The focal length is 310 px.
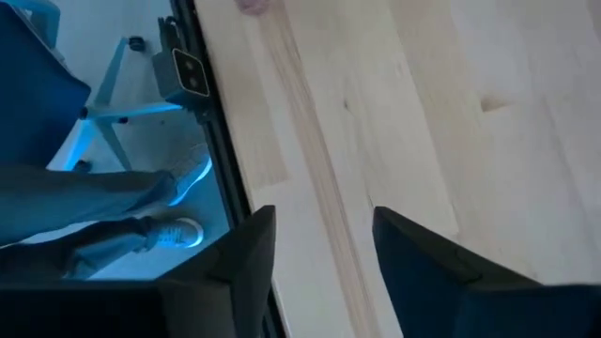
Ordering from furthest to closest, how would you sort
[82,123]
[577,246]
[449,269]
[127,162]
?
[127,162], [82,123], [577,246], [449,269]

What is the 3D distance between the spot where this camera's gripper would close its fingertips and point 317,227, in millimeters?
201

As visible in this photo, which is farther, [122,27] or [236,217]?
[122,27]

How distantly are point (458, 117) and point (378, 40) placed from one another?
0.334 feet

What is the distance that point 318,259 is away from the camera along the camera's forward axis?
307 millimetres

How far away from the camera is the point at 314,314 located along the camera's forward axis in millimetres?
309

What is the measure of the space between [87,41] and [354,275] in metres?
1.65

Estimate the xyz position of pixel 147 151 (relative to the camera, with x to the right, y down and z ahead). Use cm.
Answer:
(-65.4, -7.0, 131.7)

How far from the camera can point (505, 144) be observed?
26.1cm

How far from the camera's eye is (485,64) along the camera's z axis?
0.864ft

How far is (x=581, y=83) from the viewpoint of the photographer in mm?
246

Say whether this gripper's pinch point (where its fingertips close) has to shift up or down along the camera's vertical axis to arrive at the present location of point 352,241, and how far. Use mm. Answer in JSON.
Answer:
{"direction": "down", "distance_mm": 53}

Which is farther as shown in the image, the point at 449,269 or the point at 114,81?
the point at 114,81

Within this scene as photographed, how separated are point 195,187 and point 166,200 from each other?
0.12m

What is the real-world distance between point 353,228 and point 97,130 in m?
1.24

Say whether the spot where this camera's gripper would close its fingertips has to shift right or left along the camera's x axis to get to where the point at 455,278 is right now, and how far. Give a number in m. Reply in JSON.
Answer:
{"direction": "right", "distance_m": 0.021}

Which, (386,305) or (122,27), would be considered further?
(122,27)

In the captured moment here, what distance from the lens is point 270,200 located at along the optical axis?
31.9 cm

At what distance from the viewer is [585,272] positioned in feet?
0.81

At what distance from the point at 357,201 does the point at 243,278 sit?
24.0cm

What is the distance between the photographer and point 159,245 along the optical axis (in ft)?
3.84

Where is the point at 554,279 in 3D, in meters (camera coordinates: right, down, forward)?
(0.214, 0.093, 0.254)

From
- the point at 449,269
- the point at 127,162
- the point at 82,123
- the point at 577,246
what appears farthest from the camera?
the point at 127,162

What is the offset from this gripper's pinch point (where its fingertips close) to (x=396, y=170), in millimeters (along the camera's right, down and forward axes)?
(81, -16, 176)

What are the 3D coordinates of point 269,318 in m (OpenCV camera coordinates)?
(-0.031, 0.159, 0.321)

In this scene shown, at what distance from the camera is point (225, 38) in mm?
329

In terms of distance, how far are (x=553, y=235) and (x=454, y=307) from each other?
0.869 feet
